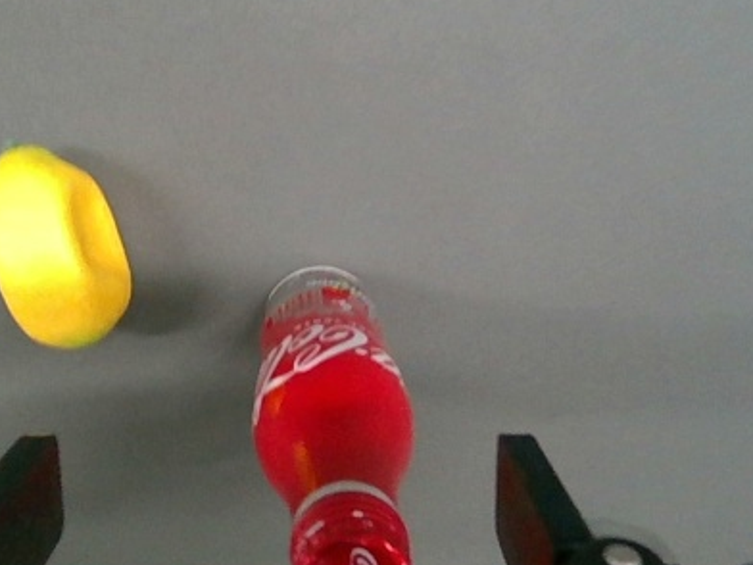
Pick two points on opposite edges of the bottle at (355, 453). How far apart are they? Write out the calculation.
Real span: about 4.5 cm
Endpoints: (256, 453), (412, 453)
Span in the image = 412 - 256 = 156 px
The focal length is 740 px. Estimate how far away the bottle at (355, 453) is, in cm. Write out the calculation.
Depth = focal length * real span / span in the image = 740 * 4.5 / 156 = 21.3 cm
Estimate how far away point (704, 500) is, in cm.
36.0
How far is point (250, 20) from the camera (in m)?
0.313
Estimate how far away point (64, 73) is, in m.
0.312
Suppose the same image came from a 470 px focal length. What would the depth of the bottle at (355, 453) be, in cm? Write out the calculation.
Depth = focal length * real span / span in the image = 470 * 4.5 / 156 = 13.6 cm
